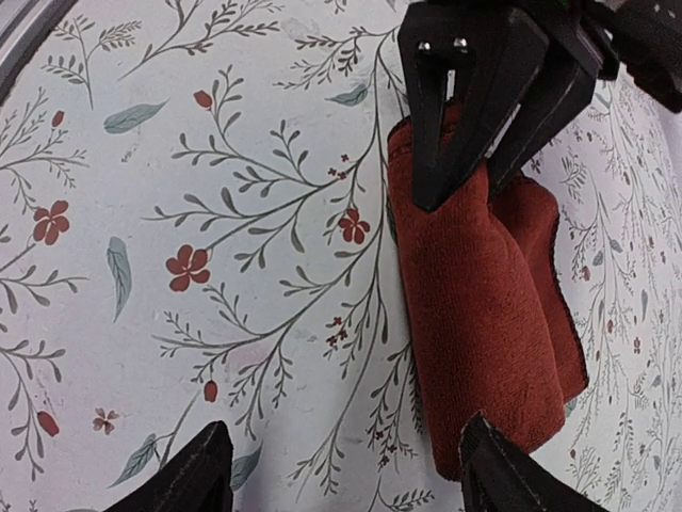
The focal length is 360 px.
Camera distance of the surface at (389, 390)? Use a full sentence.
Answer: The surface at (389, 390) lies at roughly 152 mm from the camera.
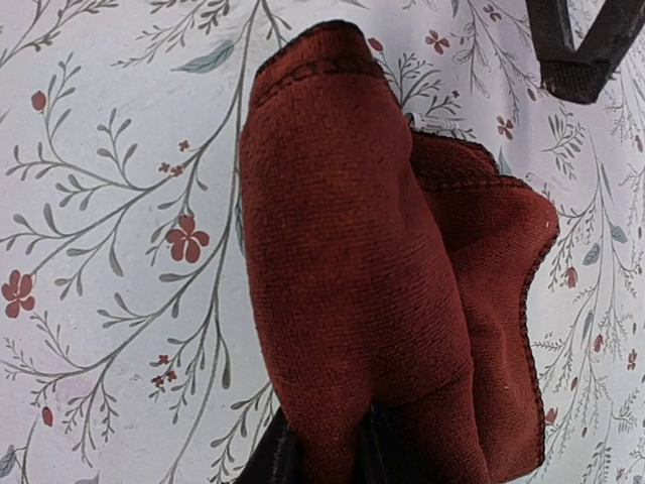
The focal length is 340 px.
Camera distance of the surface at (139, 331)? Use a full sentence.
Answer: The surface at (139, 331) lies at roughly 104 mm from the camera.
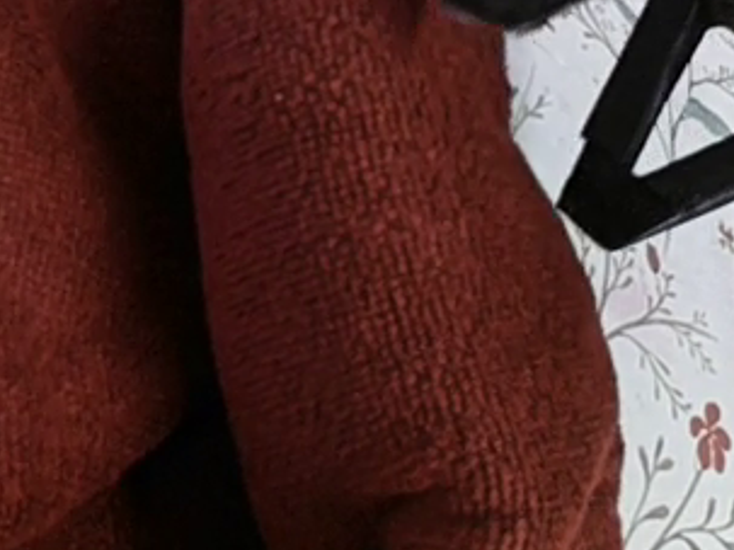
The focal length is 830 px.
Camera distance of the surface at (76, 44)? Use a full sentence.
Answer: The surface at (76, 44) lies at roughly 101 mm from the camera.
